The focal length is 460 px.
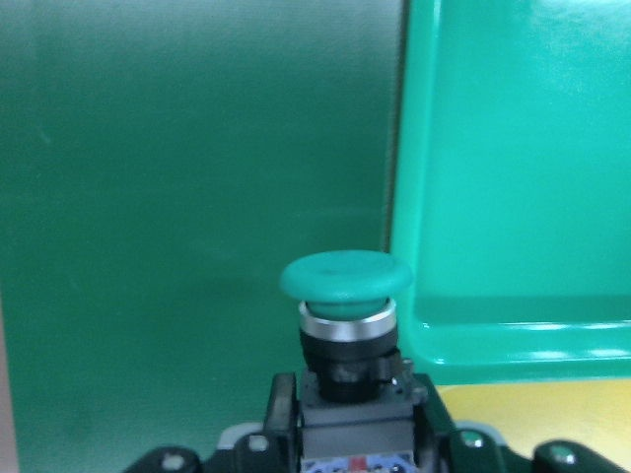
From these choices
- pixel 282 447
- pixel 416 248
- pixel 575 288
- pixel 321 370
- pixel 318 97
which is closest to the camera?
pixel 282 447

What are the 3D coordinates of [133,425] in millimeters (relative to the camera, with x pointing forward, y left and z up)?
(189, 78, -80)

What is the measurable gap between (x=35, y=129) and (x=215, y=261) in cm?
7.9

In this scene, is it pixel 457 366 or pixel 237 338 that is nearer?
pixel 237 338

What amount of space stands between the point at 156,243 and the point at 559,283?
23.3cm

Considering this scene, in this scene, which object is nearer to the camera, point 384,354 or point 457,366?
point 384,354

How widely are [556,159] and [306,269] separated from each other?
0.603ft

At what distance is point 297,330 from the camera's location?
7.50 inches

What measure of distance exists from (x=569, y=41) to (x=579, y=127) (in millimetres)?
47

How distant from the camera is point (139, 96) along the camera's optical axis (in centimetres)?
16.3

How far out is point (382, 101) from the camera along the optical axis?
6.89 inches

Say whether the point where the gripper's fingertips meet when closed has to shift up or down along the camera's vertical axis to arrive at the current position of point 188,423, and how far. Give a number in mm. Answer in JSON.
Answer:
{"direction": "down", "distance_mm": 20}

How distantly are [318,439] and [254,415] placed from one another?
72 mm

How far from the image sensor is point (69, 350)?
179 millimetres

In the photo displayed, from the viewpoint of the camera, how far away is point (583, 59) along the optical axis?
0.25 metres

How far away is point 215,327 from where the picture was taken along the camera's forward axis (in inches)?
7.30

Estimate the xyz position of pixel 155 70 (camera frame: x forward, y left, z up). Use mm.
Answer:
(162, 59, 58)

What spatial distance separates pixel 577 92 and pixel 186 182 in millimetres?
218

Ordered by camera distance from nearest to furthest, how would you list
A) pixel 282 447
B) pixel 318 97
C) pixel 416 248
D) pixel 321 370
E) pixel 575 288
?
1. pixel 282 447
2. pixel 321 370
3. pixel 318 97
4. pixel 416 248
5. pixel 575 288

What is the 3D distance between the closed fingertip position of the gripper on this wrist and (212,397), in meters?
0.07

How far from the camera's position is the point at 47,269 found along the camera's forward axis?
172mm

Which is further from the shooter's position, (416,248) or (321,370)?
(416,248)

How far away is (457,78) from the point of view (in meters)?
0.24

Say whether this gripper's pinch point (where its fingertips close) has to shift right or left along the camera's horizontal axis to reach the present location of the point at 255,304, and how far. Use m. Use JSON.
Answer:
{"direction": "left", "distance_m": 0.037}

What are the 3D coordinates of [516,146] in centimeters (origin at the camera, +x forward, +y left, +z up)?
(25.6, -11.0, 4.9)

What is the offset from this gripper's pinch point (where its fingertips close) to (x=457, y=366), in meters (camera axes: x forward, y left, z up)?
(0.089, -0.064, -0.012)

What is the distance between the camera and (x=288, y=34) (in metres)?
0.17
